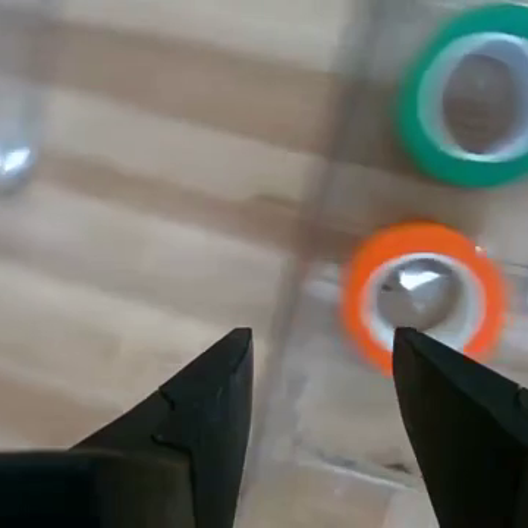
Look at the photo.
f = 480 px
[request] Pushing a blind up over this picture from the bottom, which disappears first: the orange roll near x=423, y=295 or the green roll near x=489, y=97? Format: JSON
[reply] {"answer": "the orange roll"}
[request] To slide the green roll near x=489, y=97 toward the centre of the photo, which side of it should you push on, right or left? Format: JSON
[reply] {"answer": "right"}
[request] Laying a cloth over one half of the frame, left or right, which half leaves the green roll near x=489, y=97 covered? Format: JSON
[reply] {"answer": "right"}
[request] Rotate this image 180 degrees: would the green roll near x=489, y=97 then appear higher than the orange roll near x=423, y=295? Format: JSON
[reply] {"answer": "no"}
